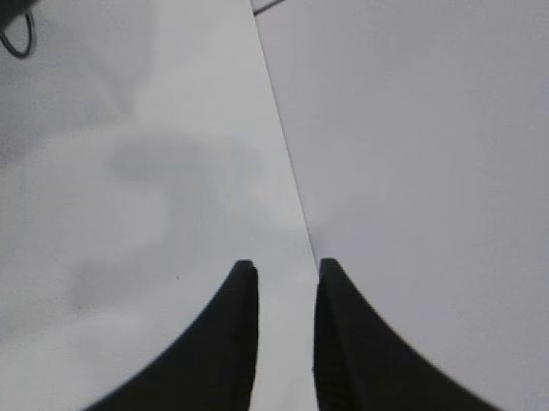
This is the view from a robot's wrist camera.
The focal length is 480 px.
- farther from lens, the point at <378, 177> or the point at <52, 152>: the point at <378, 177>
- line length the point at <344, 58> to the point at <380, 268>: 17.1 cm
- sensor-to-point at <380, 268> distance: 39.0 cm
- distance camera to the point at <77, 37>: 28.1 cm
- the point at <371, 323> depth estimate: 8.8 cm
- estimated depth of the point at <288, 231>: 39.7 cm
- distance camera to the point at <344, 58>: 37.7 cm
- real distance the point at <288, 231> to the point at <52, 152>: 19.5 cm
